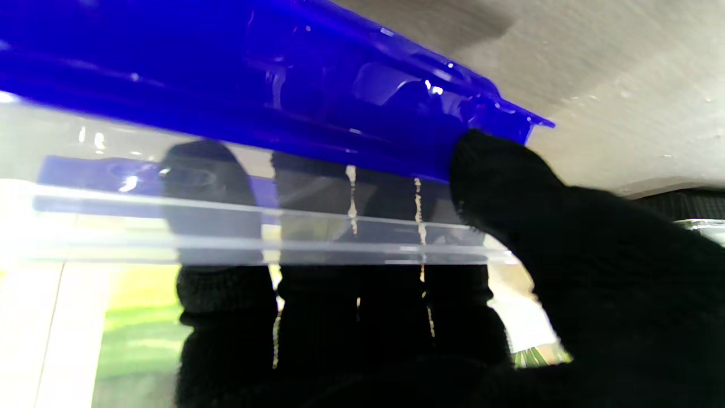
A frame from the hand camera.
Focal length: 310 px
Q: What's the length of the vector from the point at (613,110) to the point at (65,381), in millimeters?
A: About 485 mm.
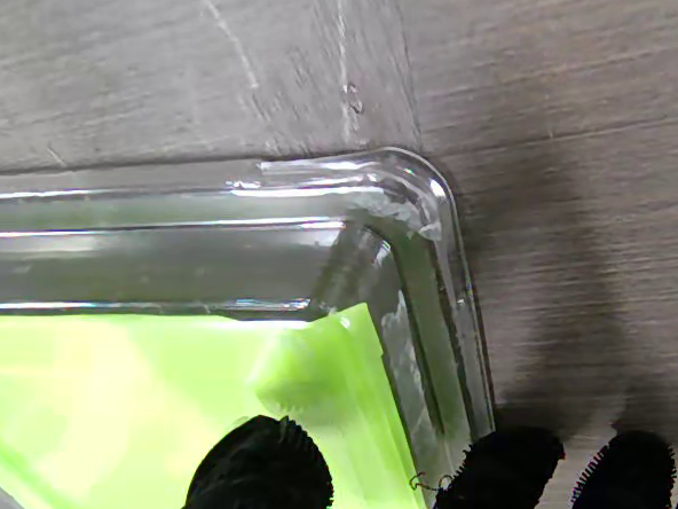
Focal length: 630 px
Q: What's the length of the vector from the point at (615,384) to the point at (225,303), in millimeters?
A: About 85 mm.
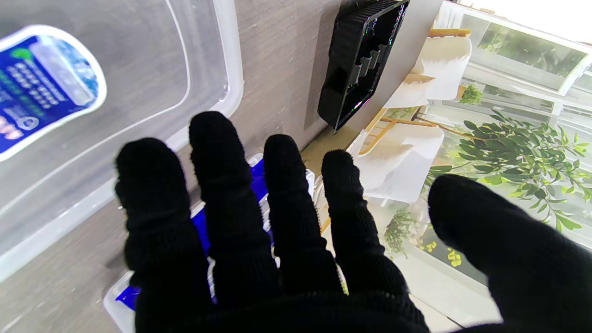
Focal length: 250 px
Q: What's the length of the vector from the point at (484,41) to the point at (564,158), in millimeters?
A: About 588 mm.
